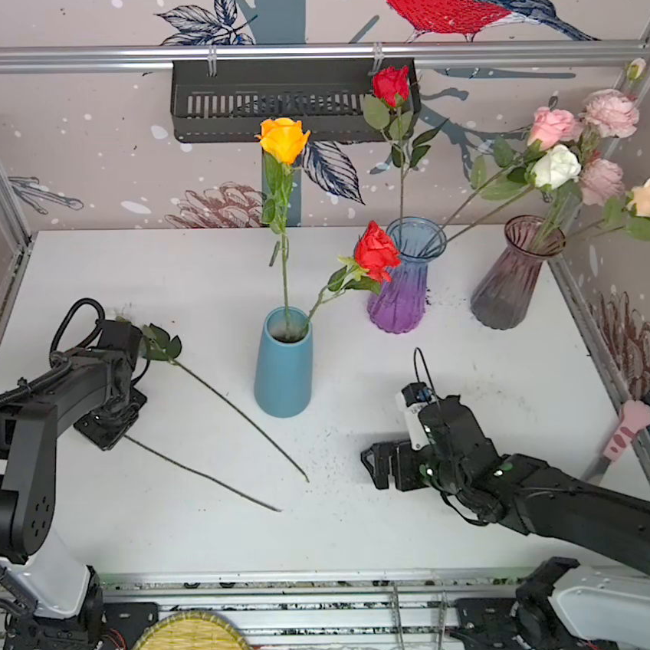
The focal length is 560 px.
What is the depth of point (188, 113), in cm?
96.3
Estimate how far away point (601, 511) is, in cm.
53.4
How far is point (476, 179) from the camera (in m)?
0.870
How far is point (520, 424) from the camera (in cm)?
95.3
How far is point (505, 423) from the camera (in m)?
0.953
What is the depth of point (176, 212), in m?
1.260
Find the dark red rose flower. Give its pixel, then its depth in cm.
(388, 108), 87.0 cm
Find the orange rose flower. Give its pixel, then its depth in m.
(280, 139), 0.733 m
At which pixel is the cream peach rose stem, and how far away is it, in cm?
(648, 210), 69.0 cm
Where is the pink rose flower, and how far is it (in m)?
(549, 128), 0.775 m
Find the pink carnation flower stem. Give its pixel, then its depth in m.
(601, 181), 0.863 m
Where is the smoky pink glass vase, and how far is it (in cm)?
(503, 293), 101.4 cm
